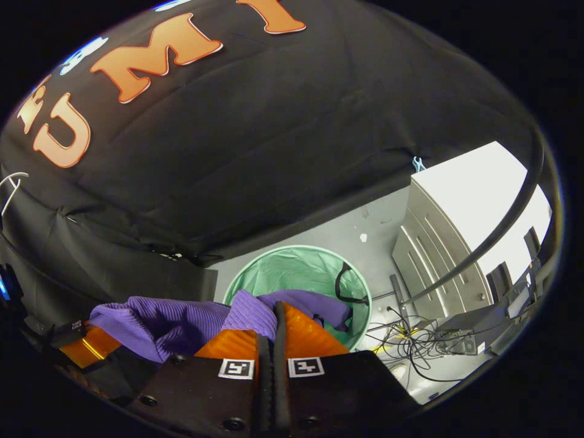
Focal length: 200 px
What's the camera's distance to pixel (123, 238)? (Unit: inches) Just the number. 28.5
What's the camera's distance to pixel (215, 79)? (Unit: inches) Just the number. 16.9
Judging by depth only, is pixel (159, 201) nearer to the viewer than pixel (368, 158)? yes
Is pixel (354, 102) at a shallower depth than pixel (319, 163)? yes
